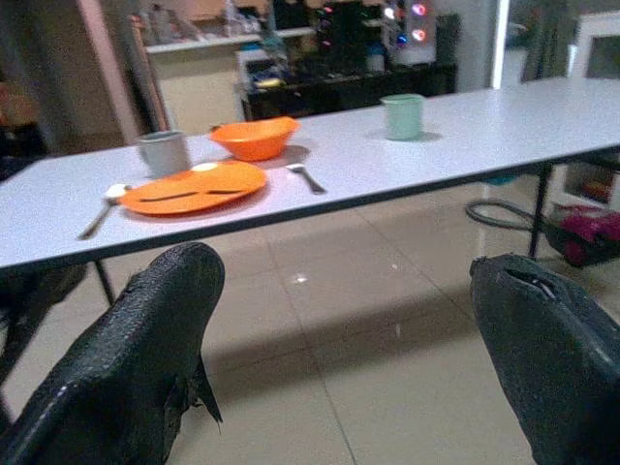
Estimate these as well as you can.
(1) Does pixel (x=173, y=317) sit beyond the 0.03 m mark from the camera?
Solution: Yes
(2) What depth would a depth sensor at the camera report for pixel (x=186, y=278)? (in metres) Just the number.
Solution: 0.078
(3) What is the depth value of pixel (x=252, y=221)? (in metres) Just the number.
Solution: 0.509
(4) How far is pixel (x=252, y=221) away from pixel (x=141, y=203)? (in metres) Just the number.
Solution: 0.186
(5) depth from camera for pixel (x=272, y=153)
(in metres) Just the number.
Solution: 0.743
